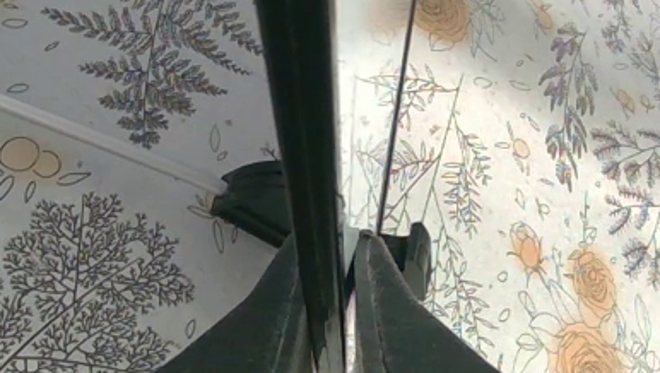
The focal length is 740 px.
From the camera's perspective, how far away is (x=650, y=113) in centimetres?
39.1

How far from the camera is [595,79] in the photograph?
0.38m

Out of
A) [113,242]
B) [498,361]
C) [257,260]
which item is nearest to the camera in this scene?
[113,242]

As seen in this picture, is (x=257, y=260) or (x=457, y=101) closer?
(x=257, y=260)

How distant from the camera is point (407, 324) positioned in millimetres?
97

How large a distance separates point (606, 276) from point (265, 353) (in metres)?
0.26

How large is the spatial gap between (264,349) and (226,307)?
133 mm

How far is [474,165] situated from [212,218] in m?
0.12

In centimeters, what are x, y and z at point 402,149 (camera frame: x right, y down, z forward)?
(2.8, -1.4, 28.1)

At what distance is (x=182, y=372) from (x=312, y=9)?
0.04m

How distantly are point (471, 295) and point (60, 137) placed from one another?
15.2 cm

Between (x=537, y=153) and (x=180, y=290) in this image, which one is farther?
(x=537, y=153)

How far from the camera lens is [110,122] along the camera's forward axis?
221 mm

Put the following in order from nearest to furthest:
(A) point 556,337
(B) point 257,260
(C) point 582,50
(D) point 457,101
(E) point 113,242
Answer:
(E) point 113,242 < (B) point 257,260 < (A) point 556,337 < (D) point 457,101 < (C) point 582,50

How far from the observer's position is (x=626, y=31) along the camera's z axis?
412 mm

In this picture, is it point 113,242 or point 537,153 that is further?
point 537,153

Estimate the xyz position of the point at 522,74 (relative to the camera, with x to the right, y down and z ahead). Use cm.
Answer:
(9.1, -5.3, 34.2)

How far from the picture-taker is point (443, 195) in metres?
0.28

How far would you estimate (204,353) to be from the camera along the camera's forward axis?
88mm

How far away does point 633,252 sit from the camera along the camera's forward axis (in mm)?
335

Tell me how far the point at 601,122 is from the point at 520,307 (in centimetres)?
12.8

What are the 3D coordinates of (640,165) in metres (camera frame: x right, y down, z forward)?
(0.156, -0.011, 0.365)

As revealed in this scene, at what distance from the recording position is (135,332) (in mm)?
201
